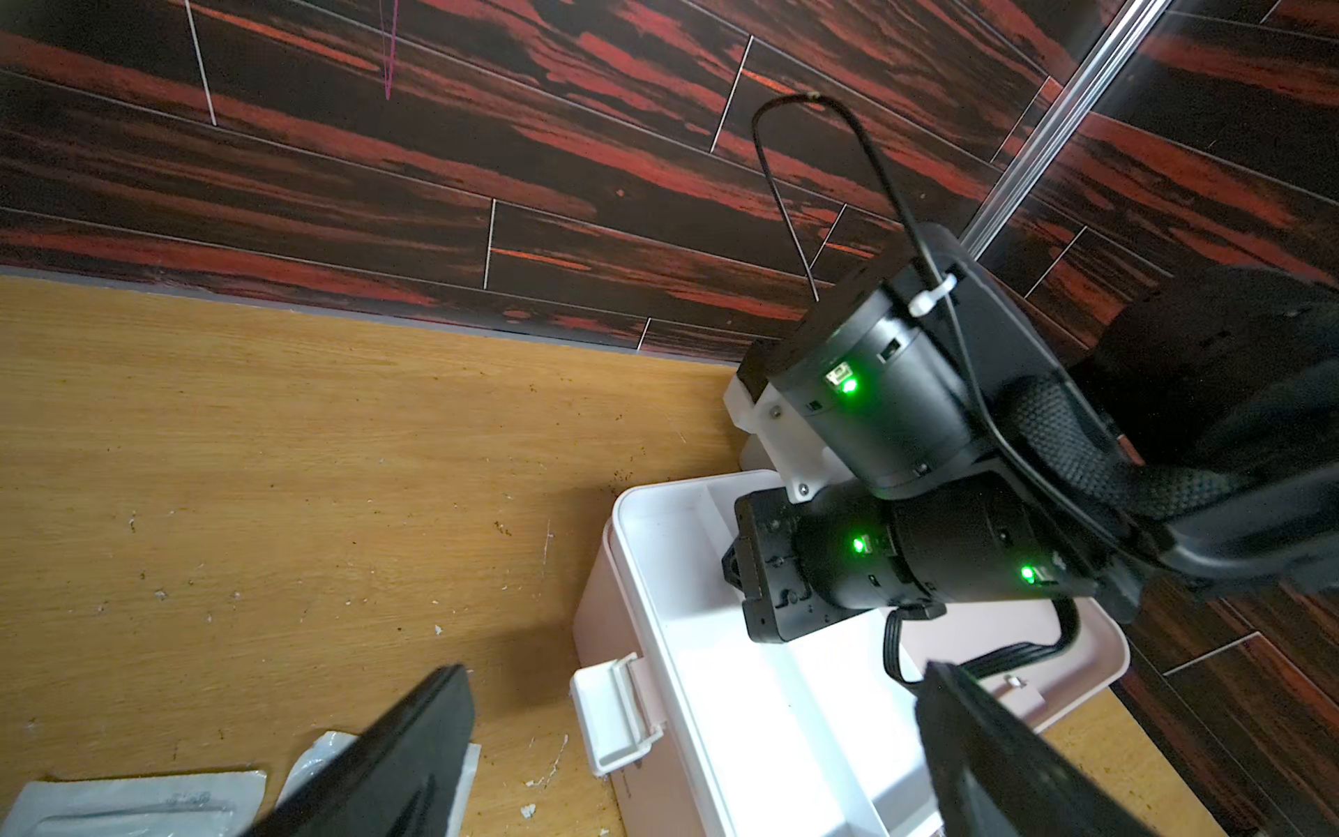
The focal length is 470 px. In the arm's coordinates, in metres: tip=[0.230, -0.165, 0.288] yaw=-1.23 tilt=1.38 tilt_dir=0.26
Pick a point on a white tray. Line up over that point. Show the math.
White tray: pixel (731, 696)
Going straight down, the gripper lands: below the image
Error right in the image ≈ 0.086 m
Error up in the image ≈ 0.069 m
Image right, in the arm's axes = (cos(yaw), sin(yaw)) = (cos(-1.23), sin(-1.23)) = (0.334, -0.942)
Image up, in the arm's axes = (-sin(yaw), cos(yaw)) = (0.942, 0.334)
Move = error right × image right + error up × image up = 0.086 × (0.334, -0.942) + 0.069 × (0.942, 0.334) = (0.094, -0.058) m
Target = tip + move = (0.230, -0.165) + (0.094, -0.058) = (0.324, -0.223) m
Distance to move = √(0.094² + (-0.058)²) = 0.110 m
Lined up before moving (within 0.02 m)? 0.110 ≥ 0.02, so no
